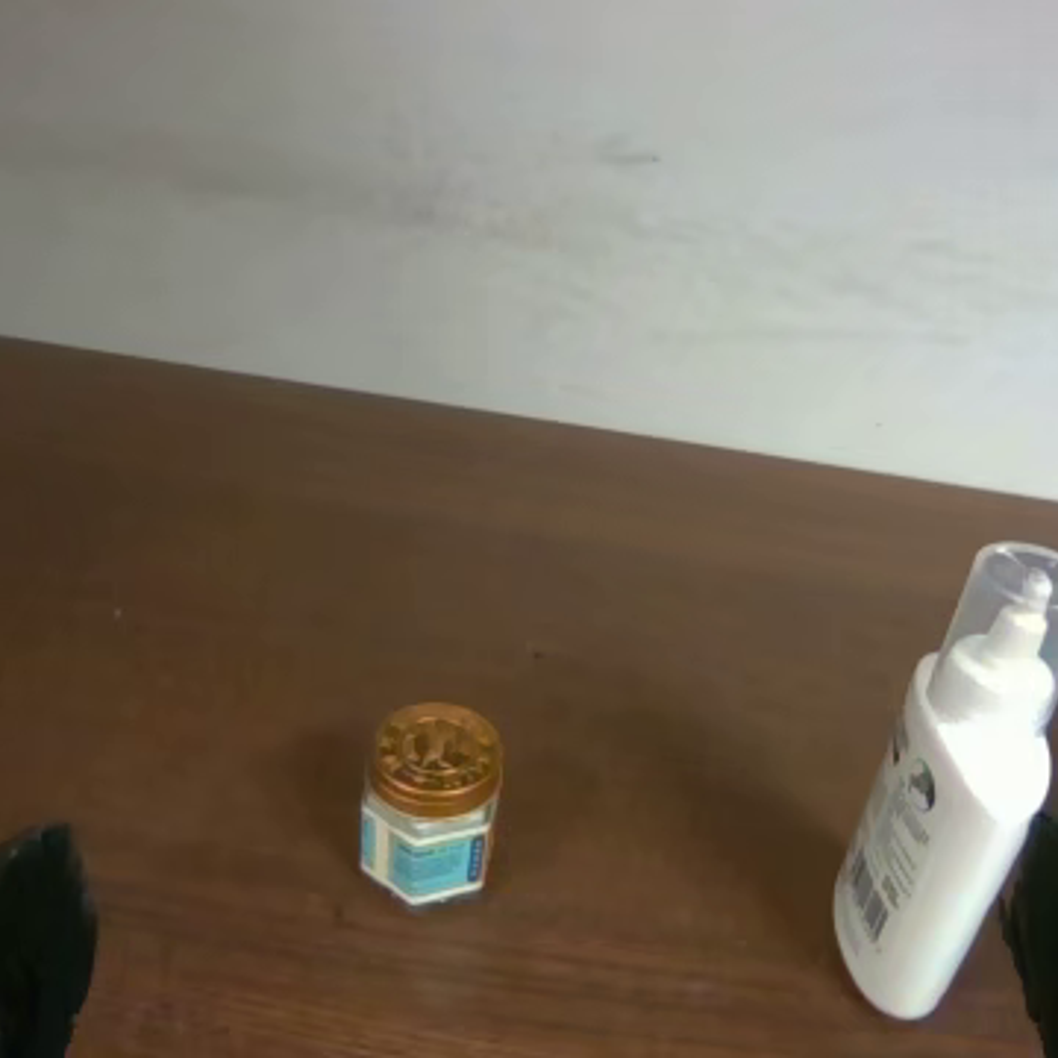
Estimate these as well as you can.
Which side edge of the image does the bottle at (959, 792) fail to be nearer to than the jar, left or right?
left
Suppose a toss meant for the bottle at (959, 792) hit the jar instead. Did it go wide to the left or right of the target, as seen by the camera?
left
